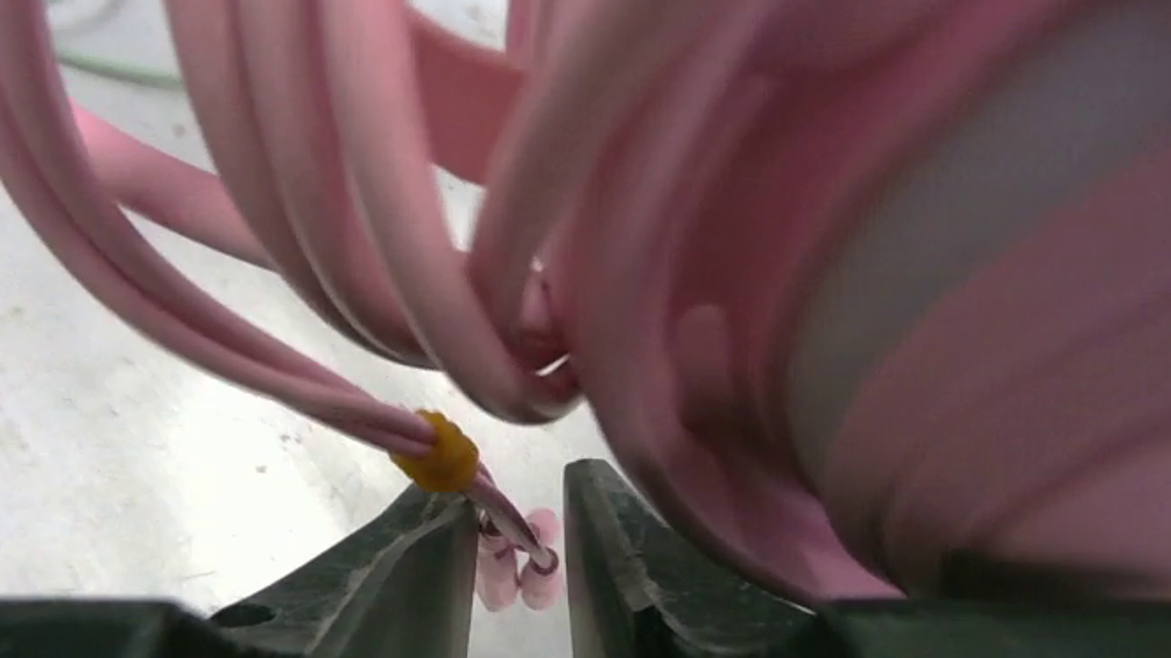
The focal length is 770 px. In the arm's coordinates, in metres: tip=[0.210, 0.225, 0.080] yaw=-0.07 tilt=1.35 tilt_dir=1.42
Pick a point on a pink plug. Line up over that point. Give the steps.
Pink plug: pixel (542, 595)
Spot straight below the gripper: (424, 564)
Error right in the picture ≈ 0.033 m
Error up in the picture ≈ -0.009 m
Picture right, in the arm's axes = (cos(yaw), sin(yaw)) = (cos(-0.07), sin(-0.07)) = (0.998, -0.070)
Picture up, in the arm's axes = (-sin(yaw), cos(yaw)) = (0.070, 0.998)
Move = error right * picture right + error up * picture up = 0.033 * (0.998, -0.070) + (-0.009) * (0.070, 0.998) = (0.032, -0.011) m
New position = tip + move = (0.210, 0.225) + (0.032, -0.011) = (0.242, 0.214) m
Distance to move = sqrt(0.032^2 + (-0.011)^2) = 0.034 m
Lined up before the move (within 0.02 m)? 0.034 >= 0.02, so no
